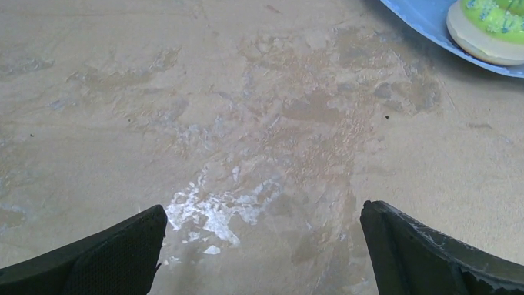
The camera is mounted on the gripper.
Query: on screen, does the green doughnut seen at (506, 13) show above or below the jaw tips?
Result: Above
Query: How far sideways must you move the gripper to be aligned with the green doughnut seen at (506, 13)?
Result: Right 15.3 centimeters
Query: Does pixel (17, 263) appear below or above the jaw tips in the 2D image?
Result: Below
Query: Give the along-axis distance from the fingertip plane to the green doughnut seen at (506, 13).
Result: 13.2 centimeters
